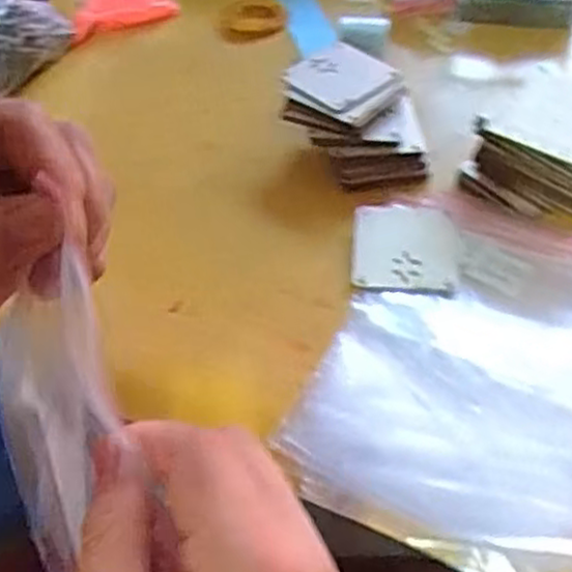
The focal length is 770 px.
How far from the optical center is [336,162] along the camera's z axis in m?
0.596

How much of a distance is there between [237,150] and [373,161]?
119mm

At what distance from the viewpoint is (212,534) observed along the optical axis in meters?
0.211

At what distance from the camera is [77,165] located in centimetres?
27.1

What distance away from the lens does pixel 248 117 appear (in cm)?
65.8

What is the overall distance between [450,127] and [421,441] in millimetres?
278

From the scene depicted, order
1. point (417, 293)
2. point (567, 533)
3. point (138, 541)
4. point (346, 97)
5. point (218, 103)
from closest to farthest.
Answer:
point (138, 541)
point (567, 533)
point (417, 293)
point (346, 97)
point (218, 103)

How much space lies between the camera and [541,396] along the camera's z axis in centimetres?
47.2

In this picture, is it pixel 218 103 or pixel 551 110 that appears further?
pixel 218 103

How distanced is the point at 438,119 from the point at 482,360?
0.764 ft

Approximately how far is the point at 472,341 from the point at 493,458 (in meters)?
0.082

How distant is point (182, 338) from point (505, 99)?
31.2 cm

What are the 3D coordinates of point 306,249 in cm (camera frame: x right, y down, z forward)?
(1.5, -2.8, 57.3)

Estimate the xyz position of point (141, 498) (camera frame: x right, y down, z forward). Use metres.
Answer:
(-0.044, 0.065, 0.237)

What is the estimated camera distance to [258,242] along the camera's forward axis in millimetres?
584

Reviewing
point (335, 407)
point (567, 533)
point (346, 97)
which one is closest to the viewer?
point (567, 533)

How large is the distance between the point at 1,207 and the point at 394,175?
0.387m

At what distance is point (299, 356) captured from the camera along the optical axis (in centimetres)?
51.0

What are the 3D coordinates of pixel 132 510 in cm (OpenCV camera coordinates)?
(-4.7, 6.8, 23.5)

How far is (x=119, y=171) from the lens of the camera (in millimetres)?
620

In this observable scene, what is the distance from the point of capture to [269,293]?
54.3 cm

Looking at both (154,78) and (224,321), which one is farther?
(154,78)

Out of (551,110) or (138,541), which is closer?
(138,541)
